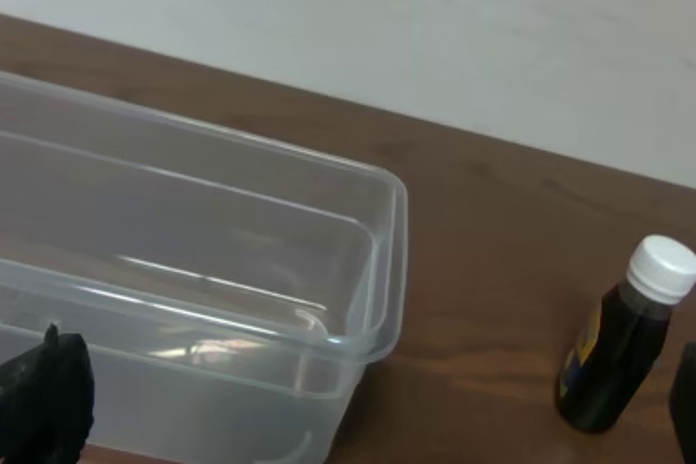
Straight-line distance, gripper fingertips to the dark bottle?
24.0 cm

Project the fingertip-to-white cap vector onto the approach axis: how long is it?
16.4 cm

To grab the white cap, do I steer left or right?
right

